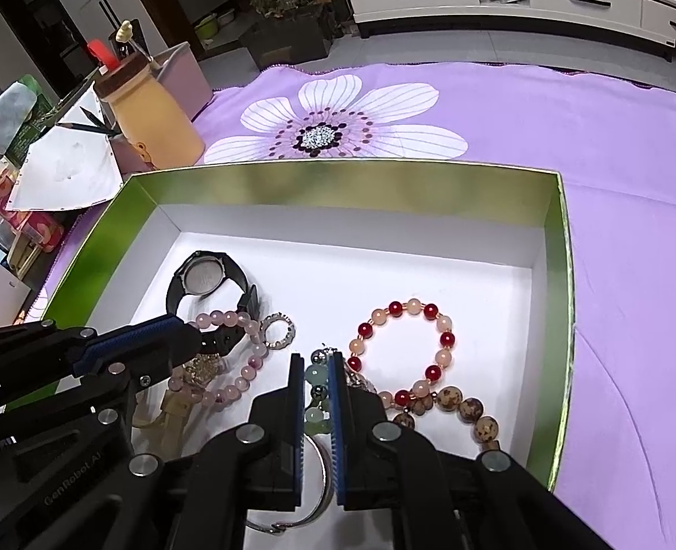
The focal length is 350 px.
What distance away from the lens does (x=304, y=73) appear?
15.51 inches

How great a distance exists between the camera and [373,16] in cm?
134.5

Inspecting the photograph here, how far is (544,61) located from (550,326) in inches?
58.91

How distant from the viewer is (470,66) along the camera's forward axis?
321mm

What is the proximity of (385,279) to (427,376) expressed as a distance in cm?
6.5

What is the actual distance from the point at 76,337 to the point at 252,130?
0.971ft

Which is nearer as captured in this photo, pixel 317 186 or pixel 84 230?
pixel 317 186

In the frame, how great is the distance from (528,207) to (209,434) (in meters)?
0.207

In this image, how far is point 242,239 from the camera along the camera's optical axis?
255 mm

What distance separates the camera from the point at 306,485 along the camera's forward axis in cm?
15.2

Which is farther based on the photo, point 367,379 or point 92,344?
point 367,379

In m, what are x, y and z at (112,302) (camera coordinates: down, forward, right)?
(0.021, 0.227, -0.169)

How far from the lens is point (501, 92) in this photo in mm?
283

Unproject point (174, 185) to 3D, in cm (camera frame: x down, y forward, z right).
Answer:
(-6.2, 22.2, -11.3)

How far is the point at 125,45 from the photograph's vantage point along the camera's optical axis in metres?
0.280

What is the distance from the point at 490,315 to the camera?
0.176 m

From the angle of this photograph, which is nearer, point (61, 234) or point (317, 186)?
point (317, 186)

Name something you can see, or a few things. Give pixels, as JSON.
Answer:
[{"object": "green bead bracelet", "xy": [315, 377]}, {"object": "red-and-peach bracelet", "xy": [404, 349]}]
